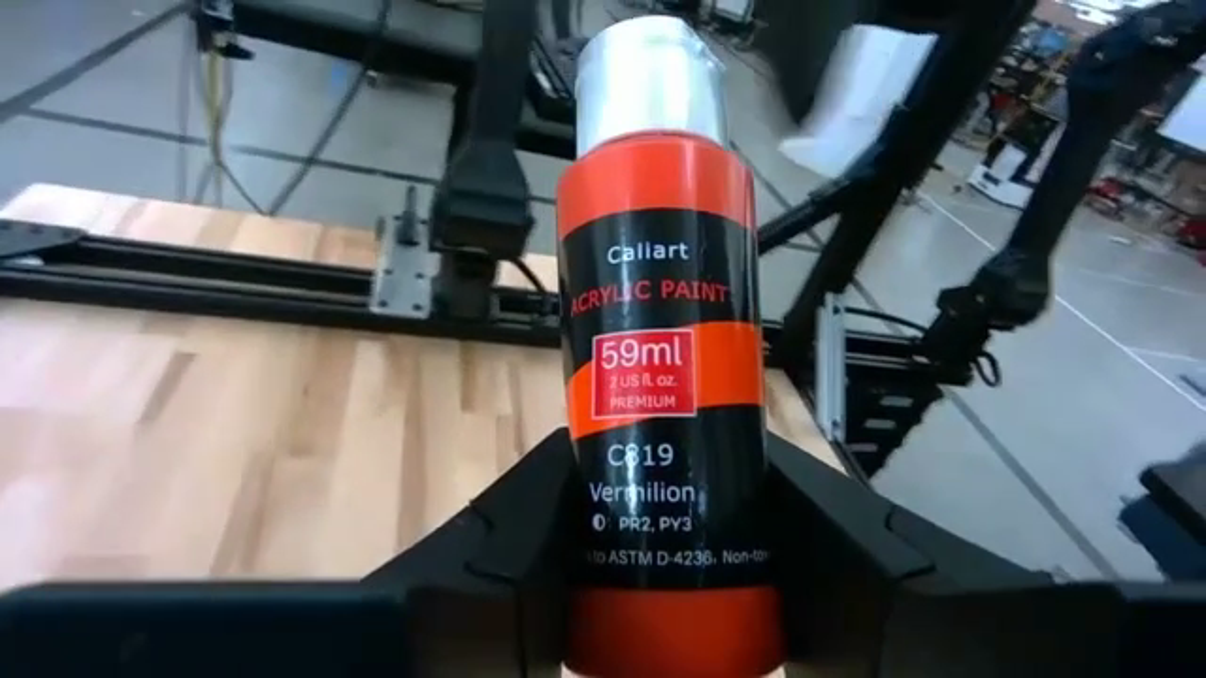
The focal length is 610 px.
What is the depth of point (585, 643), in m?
0.080
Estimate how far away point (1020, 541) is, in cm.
182.8
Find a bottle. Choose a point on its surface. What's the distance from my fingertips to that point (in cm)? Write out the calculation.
Where the fingertips would meet: pixel (665, 451), depth ≈ 11.0 cm
Bottle: pixel (675, 599), depth ≈ 7.6 cm
Ahead = object depth - fingertip depth = 7.6 - 11.0 = -3.4 cm
Right of the fingertips ≈ -0.2 cm
Down from the fingertips ≈ 1.3 cm
Distance = √(ahead² + right² + down²) = √((-3.4)² + (-0.2)² + 1.3²) = 3.6 cm
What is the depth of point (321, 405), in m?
0.470
